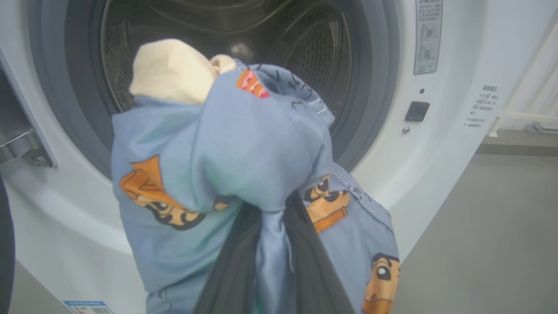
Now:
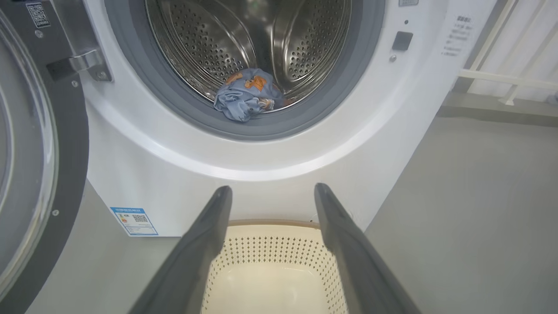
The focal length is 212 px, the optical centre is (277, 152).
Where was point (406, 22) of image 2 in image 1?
[422, 91]
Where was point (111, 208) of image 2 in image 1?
[64, 302]
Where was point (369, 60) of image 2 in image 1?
[378, 133]
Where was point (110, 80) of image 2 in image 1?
[50, 165]
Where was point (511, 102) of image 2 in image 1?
[494, 133]
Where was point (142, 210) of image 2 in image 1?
[102, 303]
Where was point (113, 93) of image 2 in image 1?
[56, 178]
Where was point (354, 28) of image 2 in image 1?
[360, 97]
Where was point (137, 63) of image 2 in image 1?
[84, 144]
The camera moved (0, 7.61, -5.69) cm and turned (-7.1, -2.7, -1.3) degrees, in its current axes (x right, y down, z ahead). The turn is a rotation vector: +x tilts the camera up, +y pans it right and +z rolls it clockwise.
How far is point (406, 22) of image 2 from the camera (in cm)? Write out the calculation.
Same point in image 1: (422, 91)
Lens distortion: too large to triangulate
Estimated depth: about 24.9 cm
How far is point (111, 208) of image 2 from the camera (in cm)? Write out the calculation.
Same point in image 1: (64, 302)
Lens distortion: too large to triangulate
Estimated depth: about 41.3 cm
